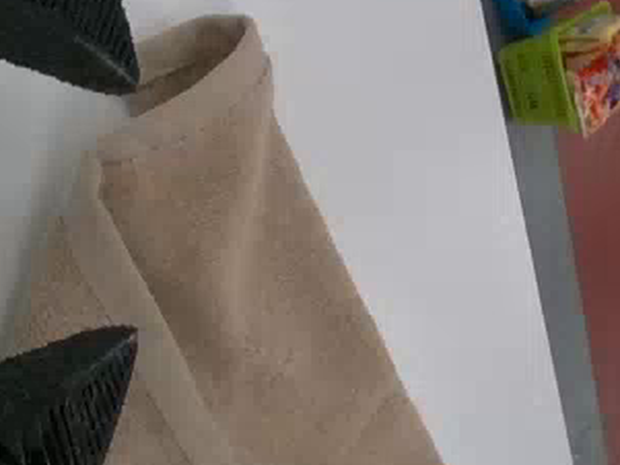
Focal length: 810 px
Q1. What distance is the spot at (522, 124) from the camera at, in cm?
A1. 202.2 centimeters.

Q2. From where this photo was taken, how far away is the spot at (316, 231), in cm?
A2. 35.9 centimeters.

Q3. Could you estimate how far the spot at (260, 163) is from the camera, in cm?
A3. 32.5 centimeters.

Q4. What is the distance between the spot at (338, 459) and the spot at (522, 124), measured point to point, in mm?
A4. 1776 millimeters.

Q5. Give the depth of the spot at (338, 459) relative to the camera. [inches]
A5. 14.6 inches.

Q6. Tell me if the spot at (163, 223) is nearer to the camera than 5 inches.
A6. Nope.

